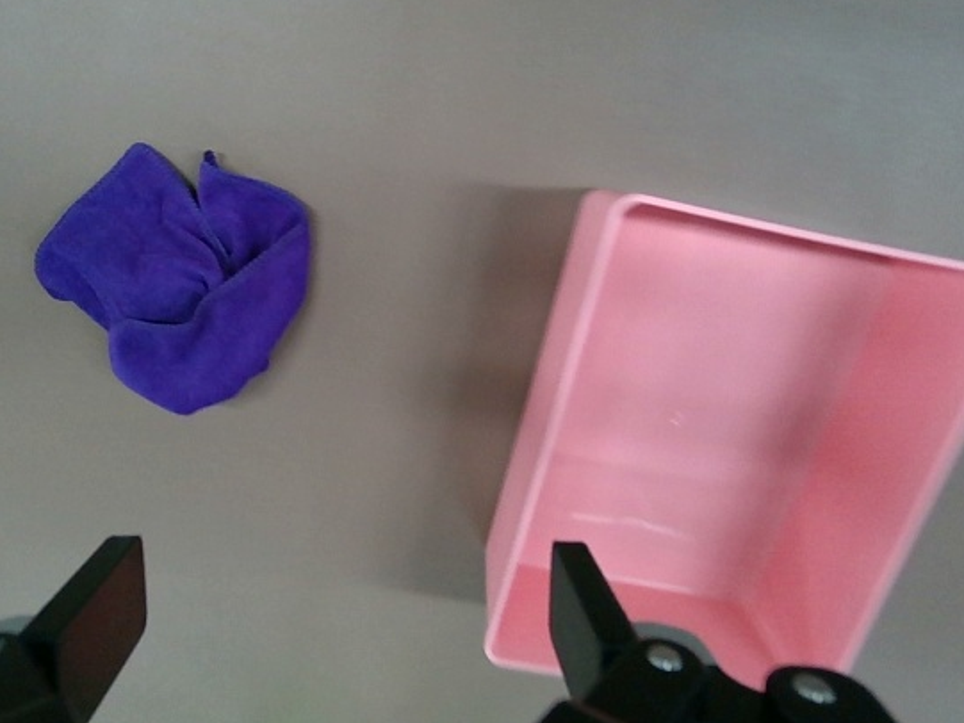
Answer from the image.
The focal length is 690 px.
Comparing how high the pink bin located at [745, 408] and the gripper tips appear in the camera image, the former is higher.
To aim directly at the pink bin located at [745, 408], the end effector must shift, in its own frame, down.
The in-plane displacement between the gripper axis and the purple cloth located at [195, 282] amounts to 12.3 cm left and 3.9 cm up.
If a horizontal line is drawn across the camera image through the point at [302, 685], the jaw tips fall above it.
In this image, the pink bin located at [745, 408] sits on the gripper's right.
